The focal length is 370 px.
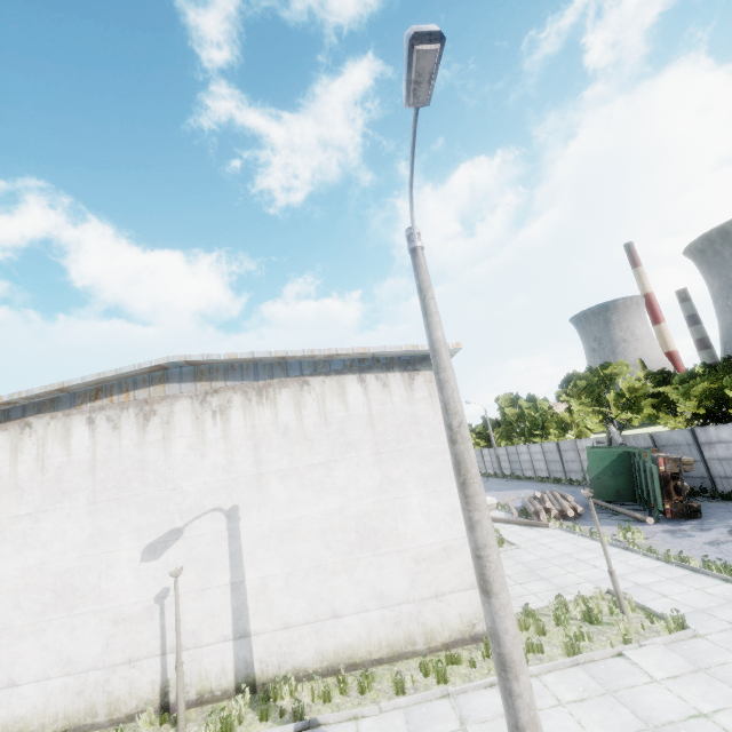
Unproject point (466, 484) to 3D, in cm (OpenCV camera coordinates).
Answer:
(147, 174, 538)

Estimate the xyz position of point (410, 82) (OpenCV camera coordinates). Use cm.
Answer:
(60, -384, 496)

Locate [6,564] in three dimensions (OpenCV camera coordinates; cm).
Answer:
(-947, 523, 964)

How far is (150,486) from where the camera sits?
33.8 feet

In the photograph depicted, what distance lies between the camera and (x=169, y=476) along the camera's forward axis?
10.4 metres

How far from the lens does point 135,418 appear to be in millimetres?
10758

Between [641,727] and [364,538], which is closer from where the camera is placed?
[641,727]

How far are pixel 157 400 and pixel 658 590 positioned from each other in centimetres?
1594

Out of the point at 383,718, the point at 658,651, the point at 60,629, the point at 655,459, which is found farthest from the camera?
the point at 655,459

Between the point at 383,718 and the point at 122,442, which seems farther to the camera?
the point at 122,442

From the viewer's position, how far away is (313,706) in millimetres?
8344

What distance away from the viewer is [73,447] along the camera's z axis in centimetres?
1046

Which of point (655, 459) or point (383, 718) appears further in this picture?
point (655, 459)

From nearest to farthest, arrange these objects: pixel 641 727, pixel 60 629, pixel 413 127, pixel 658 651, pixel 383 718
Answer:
pixel 413 127
pixel 641 727
pixel 383 718
pixel 658 651
pixel 60 629

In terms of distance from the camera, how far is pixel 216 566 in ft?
32.4

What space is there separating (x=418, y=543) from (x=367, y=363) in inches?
214

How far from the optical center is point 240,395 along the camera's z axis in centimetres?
1109

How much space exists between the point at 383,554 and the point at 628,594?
266 inches

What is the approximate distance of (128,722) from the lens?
893 centimetres

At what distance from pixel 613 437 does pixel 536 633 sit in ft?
76.2

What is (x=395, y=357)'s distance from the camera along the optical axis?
11641 millimetres

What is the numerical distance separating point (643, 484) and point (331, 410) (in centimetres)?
1895

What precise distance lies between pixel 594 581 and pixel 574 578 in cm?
67
